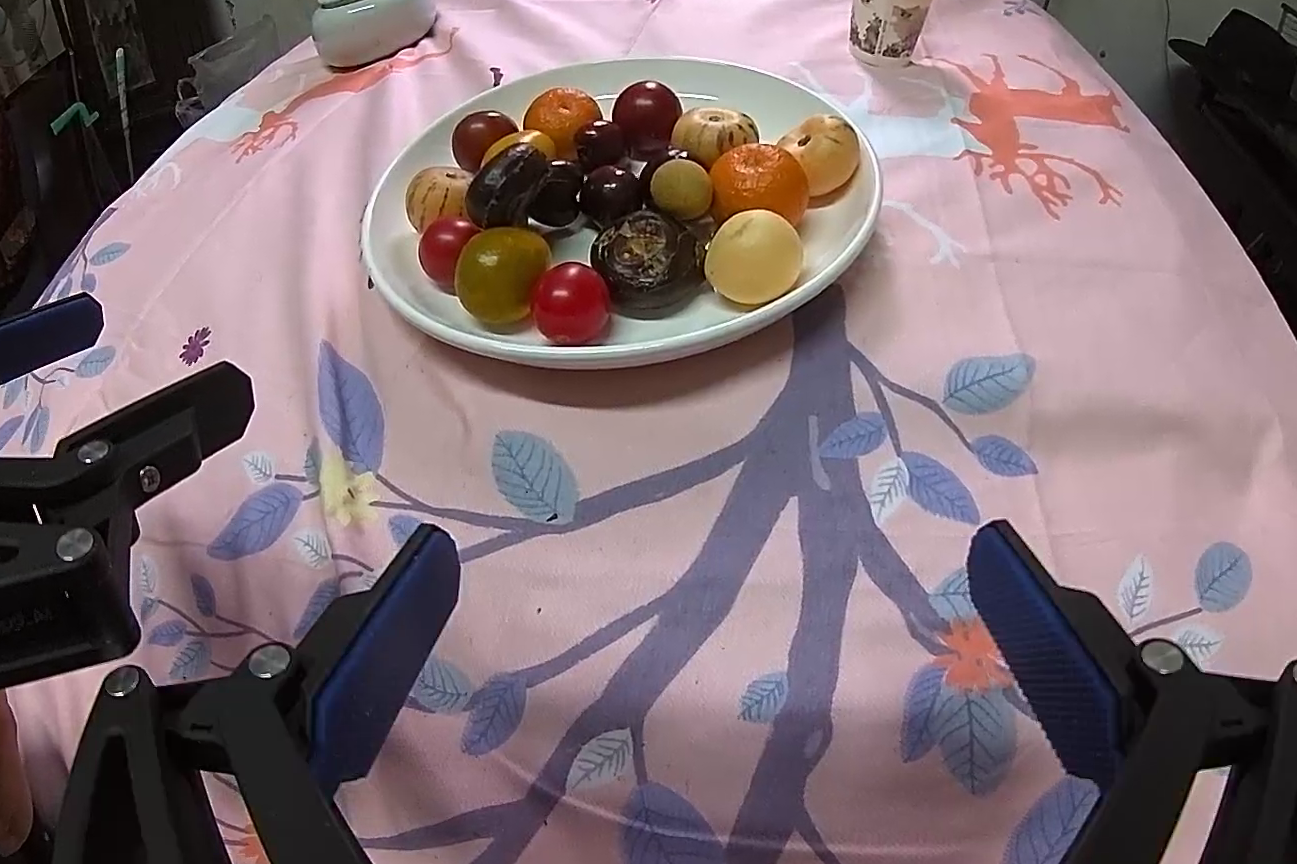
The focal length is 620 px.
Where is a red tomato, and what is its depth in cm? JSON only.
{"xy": [572, 299], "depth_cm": 22.5}
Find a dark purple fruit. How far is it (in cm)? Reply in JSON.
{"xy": [611, 195], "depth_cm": 27.2}
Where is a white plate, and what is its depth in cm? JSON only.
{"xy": [383, 222], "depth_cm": 26.6}
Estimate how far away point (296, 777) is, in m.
0.04
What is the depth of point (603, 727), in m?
0.15
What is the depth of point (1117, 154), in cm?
33.5
